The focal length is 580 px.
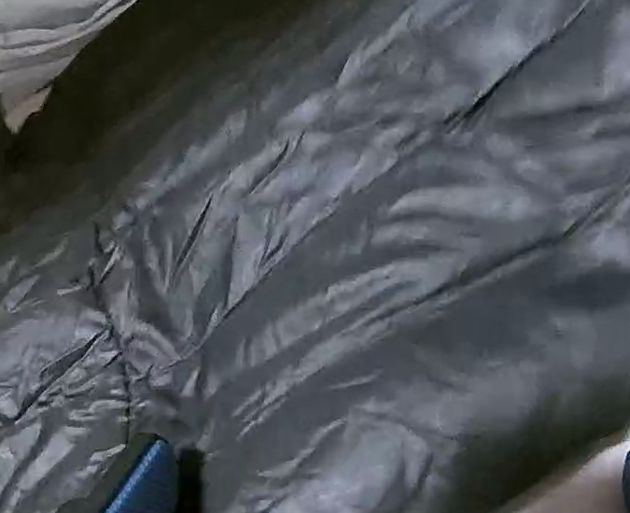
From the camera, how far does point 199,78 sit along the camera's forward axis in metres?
0.298

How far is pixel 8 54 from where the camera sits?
0.507 metres

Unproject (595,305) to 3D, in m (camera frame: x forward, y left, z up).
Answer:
(0.107, -0.057, -0.010)

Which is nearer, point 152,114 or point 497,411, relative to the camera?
point 497,411

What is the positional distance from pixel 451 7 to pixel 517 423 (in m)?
0.115

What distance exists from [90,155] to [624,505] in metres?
0.309

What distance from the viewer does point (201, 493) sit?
122 millimetres

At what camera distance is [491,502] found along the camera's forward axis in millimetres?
105

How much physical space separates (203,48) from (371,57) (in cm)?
20.8

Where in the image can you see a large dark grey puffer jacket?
[446, 179]

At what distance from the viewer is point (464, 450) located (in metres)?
0.105

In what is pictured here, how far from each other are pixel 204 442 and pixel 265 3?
11.63 inches

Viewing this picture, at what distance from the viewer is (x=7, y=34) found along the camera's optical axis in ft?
1.639

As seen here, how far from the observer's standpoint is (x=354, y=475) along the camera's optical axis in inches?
4.22

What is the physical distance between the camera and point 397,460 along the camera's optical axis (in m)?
0.106

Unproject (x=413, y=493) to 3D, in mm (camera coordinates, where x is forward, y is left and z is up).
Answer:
(105, -19, -46)
